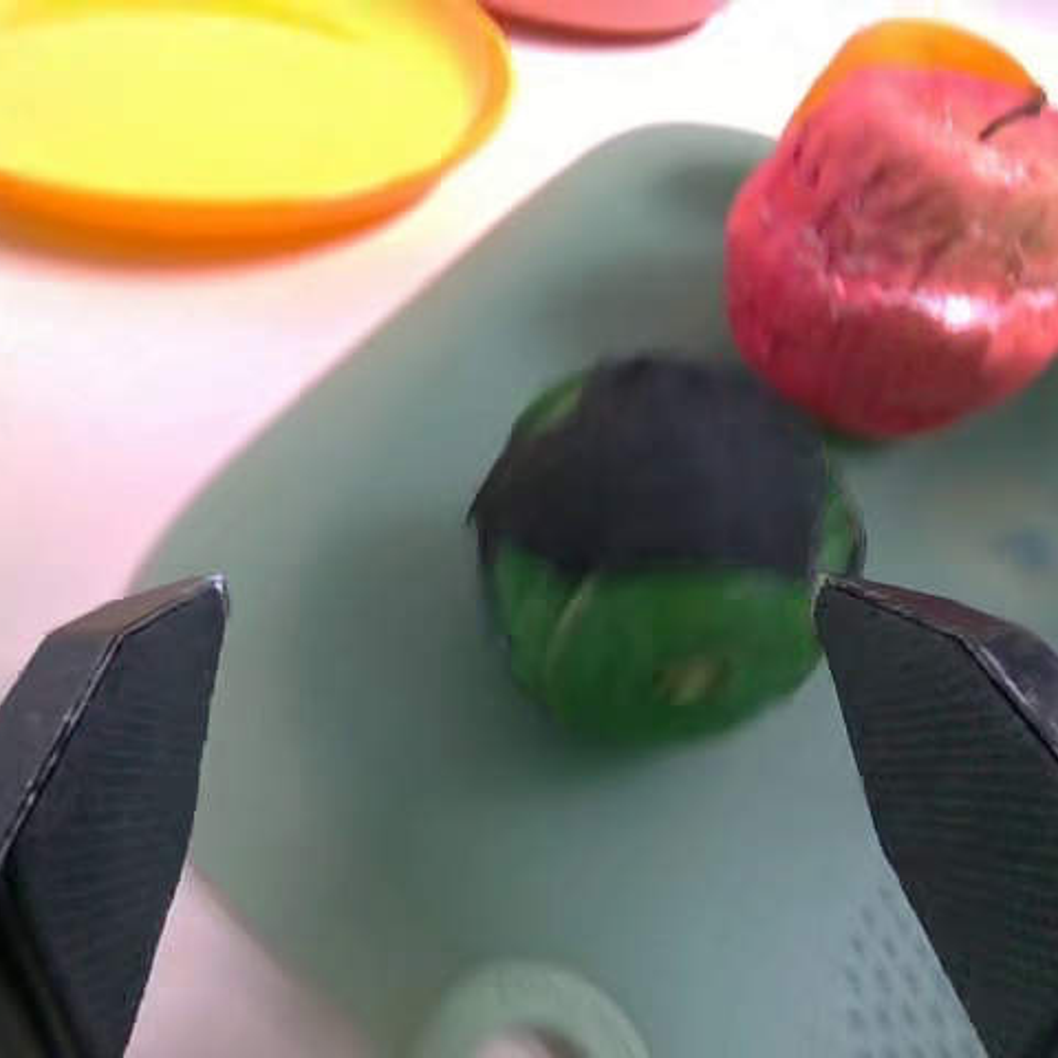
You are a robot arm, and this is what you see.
How much jaw opening does the ball require?
A) 9.1 cm B) 3.4 cm C) 5.6 cm
C)
depth from camera for the ball
A) 20.5 cm B) 60.0 cm C) 35.1 cm D) 12.0 cm
D)
